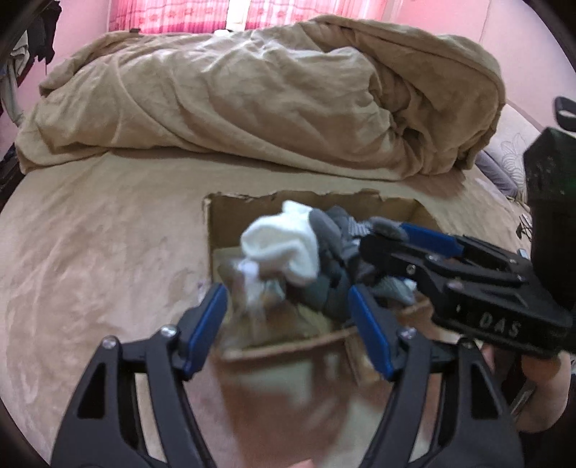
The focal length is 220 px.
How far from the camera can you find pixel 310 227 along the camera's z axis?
0.14m

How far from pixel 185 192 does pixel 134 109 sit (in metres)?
0.17

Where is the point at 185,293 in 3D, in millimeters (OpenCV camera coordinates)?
(-93, 56, 184)

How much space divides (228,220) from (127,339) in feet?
0.48

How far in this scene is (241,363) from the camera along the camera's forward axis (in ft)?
0.50

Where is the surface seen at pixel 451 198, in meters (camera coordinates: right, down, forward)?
(0.417, -0.087, 0.442)

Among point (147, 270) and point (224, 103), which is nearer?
point (147, 270)

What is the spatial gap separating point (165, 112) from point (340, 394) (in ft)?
1.35

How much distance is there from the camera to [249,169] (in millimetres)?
324

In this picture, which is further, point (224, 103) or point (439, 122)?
point (439, 122)

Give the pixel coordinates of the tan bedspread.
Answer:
[90,234]

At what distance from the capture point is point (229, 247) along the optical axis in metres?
0.21

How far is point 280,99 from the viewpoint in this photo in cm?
27.8

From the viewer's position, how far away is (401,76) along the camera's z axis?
29.3cm

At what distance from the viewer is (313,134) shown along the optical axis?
309 millimetres

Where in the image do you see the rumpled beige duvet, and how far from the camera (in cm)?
(251, 97), 27.1 cm

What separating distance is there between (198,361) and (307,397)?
4.82 inches

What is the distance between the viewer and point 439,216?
367 mm

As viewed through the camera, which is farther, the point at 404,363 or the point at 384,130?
the point at 384,130
